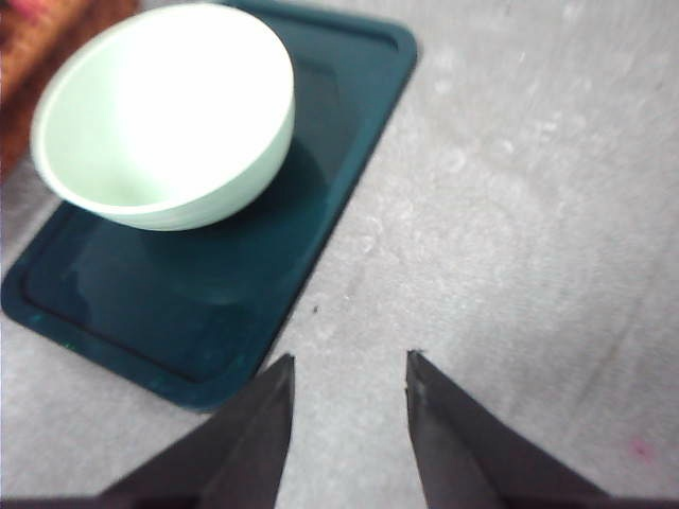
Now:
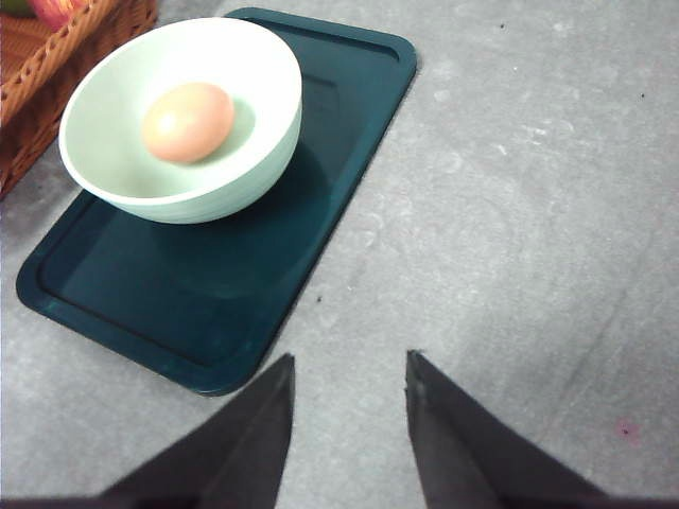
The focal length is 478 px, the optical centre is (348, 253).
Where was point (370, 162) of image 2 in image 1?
[369, 161]
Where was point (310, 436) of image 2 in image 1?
[306, 457]
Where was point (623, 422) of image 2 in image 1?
[638, 441]
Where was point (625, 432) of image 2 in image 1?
[640, 451]
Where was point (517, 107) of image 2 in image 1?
[524, 99]
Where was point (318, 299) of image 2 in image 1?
[315, 309]
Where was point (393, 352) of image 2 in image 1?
[393, 366]
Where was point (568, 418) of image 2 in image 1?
[579, 437]
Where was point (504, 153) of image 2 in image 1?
[511, 150]
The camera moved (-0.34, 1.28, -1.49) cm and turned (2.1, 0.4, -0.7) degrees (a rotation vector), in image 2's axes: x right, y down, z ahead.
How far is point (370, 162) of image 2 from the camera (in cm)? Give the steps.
In image 1: (369, 161)
Lens distortion: small
Corrected for the turn = (369, 161) rotated by (-2.1, -0.4, 0.7) degrees = (367, 179)
Disparity in y = 179 - 162 = 17 px
Pixels from centre = 179 - 253 = -74 px
Depth = (focal length * move down - pixels from centre * move ahead) / disparity = (478 * 1.28 - (-74) * (-1.49)) / 17 = (611.84 - 110.26) / 17 = 501.58 / 17 = 29.5 cm
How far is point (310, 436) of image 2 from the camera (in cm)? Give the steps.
In image 1: (306, 457)
Lens distortion: small
Corrected for the turn = (306, 457) rotated by (-2.1, -0.4, 0.7) degrees = (299, 478)
Disparity in y = 478 - 436 = 42 px
Pixels from centre = 478 - 253 = 225 px
Depth = (focal length * move down - pixels from centre * move ahead) / disparity = (478 * 1.28 - 225 * (-1.49)) / 42 = (611.84 - (-335.25)) / 42 = 947.09 / 42 = 22.5 cm
